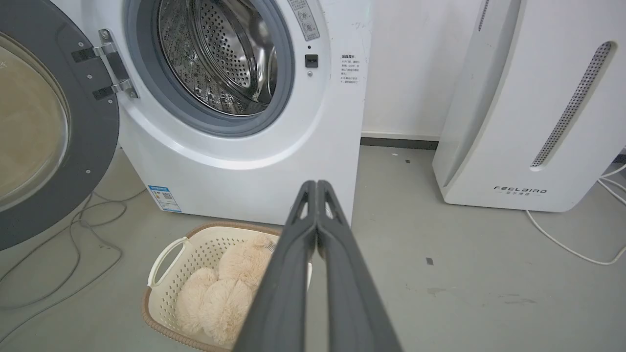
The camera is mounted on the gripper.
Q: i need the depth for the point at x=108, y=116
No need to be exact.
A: about 49cm
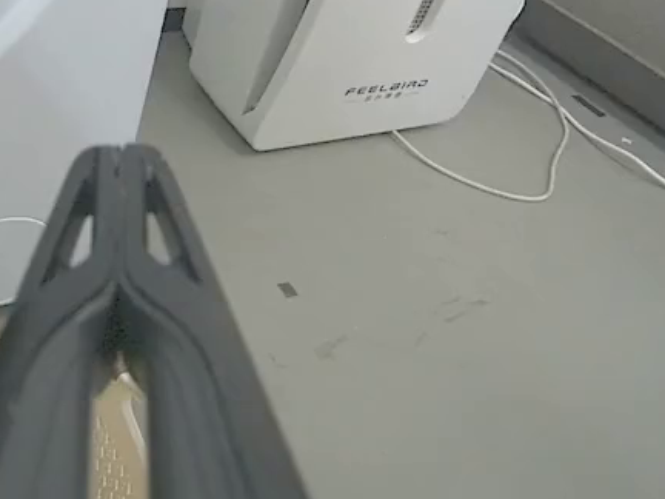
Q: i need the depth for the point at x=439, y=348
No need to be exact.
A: about 88cm
